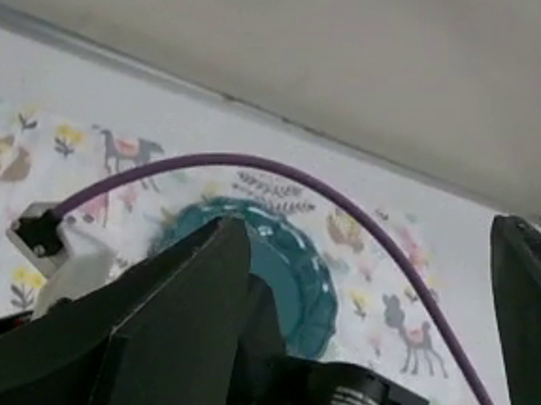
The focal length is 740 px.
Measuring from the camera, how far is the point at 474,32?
89.3cm

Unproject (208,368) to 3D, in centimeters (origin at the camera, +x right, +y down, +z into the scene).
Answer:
(-1.0, 2.7, 12.5)

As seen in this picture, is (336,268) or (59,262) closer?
(59,262)

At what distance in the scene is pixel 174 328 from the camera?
0.346 feet

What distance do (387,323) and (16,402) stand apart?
0.820m

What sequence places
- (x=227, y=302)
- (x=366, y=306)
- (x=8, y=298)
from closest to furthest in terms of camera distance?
1. (x=227, y=302)
2. (x=8, y=298)
3. (x=366, y=306)

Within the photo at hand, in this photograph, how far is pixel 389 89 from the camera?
3.168 feet

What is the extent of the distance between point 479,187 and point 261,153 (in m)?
0.408

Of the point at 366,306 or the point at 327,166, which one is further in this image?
the point at 327,166

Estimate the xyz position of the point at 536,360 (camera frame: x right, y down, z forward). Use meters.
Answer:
(0.037, 0.022, 0.101)

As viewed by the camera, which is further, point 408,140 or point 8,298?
point 408,140

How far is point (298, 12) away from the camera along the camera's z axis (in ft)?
2.823

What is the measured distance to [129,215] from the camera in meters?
0.763

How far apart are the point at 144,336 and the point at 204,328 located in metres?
0.028

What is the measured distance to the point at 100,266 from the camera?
42.9 centimetres

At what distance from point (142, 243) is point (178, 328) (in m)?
0.653

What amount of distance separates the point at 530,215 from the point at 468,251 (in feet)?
0.776

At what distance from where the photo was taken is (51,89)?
80.5 centimetres

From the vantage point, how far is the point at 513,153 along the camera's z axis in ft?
3.554

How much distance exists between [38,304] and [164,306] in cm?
32.3

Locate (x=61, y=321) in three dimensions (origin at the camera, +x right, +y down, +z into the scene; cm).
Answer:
(-2.5, 1.4, 9.6)

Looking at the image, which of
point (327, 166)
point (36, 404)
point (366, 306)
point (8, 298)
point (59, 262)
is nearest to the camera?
point (36, 404)

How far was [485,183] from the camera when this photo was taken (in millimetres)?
1137
